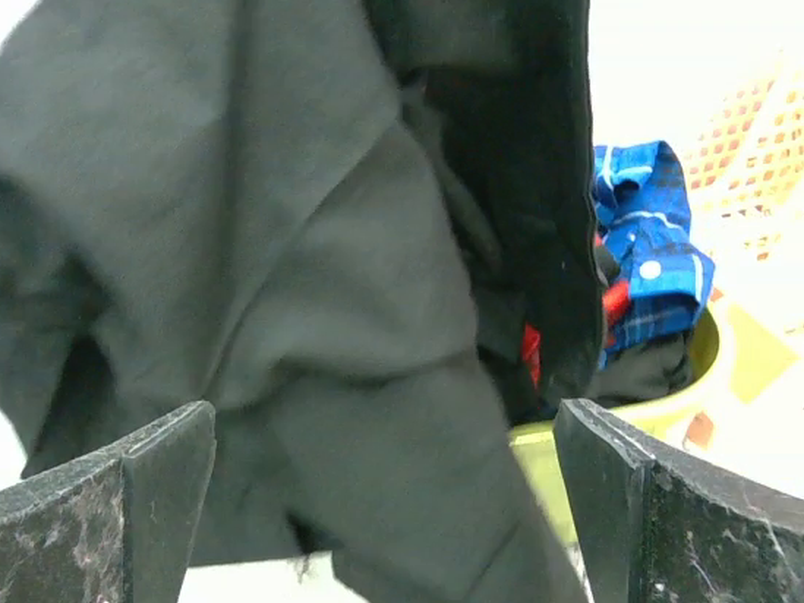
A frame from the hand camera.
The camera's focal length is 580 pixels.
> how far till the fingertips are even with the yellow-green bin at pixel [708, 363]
roughly 0.107 m
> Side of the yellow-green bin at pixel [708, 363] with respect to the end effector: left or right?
right
